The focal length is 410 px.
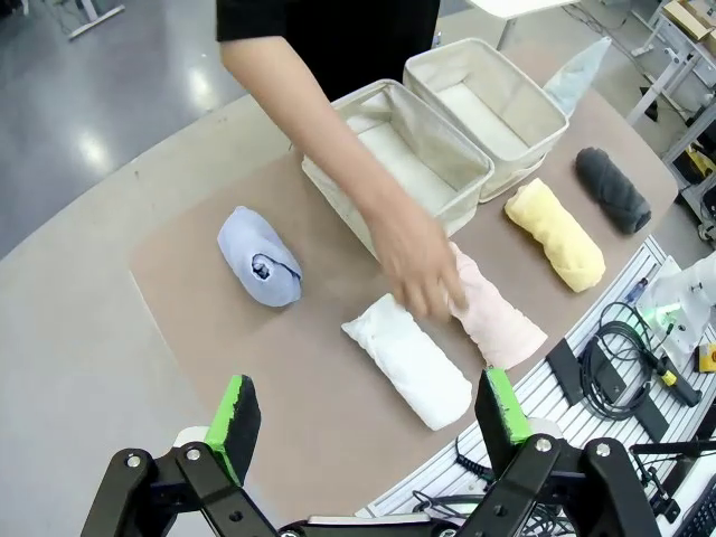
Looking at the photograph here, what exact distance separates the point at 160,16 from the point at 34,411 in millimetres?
2582

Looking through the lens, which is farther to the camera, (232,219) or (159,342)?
(159,342)

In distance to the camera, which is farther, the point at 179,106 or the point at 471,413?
the point at 179,106

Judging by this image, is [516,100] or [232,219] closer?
[232,219]

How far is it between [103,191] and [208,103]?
0.717 meters

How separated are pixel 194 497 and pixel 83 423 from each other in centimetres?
167.8

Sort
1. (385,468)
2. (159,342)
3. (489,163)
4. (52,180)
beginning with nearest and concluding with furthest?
(385,468) → (489,163) → (159,342) → (52,180)

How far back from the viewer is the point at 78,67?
6.599ft

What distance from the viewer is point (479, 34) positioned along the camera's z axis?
230.6 centimetres

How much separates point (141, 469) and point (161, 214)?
176.8cm

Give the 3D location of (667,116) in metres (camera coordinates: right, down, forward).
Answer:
(2.379, -1.193, 2.275)

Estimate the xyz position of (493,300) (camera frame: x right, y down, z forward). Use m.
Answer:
(0.208, 0.042, 0.588)

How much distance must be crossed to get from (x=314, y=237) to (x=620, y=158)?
2.516 ft

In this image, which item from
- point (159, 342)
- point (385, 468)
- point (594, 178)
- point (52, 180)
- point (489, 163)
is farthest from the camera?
point (52, 180)

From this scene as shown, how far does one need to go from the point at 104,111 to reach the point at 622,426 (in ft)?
8.774

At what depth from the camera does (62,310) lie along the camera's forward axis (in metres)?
1.431

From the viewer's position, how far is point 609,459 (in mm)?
82

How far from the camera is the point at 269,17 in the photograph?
1.587ft

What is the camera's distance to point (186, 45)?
6.875 ft

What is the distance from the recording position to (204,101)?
6.317 feet

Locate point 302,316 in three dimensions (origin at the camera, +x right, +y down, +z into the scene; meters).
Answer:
(-0.087, 0.070, 0.649)

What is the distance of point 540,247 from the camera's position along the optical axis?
718 mm

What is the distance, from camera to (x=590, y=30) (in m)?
2.522
